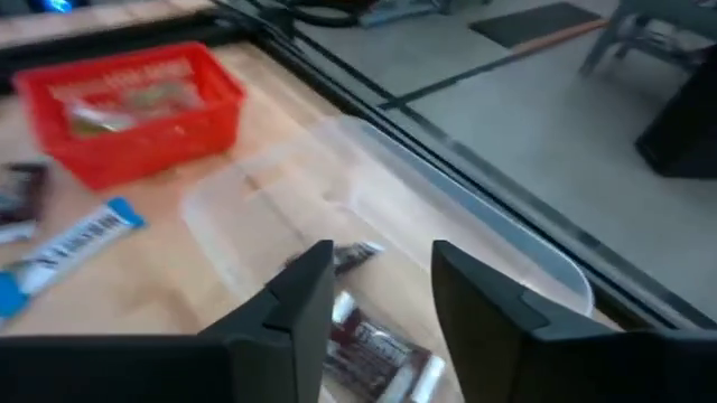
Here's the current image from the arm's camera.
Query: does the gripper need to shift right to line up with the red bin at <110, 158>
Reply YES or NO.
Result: NO.
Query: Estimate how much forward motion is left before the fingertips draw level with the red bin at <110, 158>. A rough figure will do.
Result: Approximately 0.18 m.
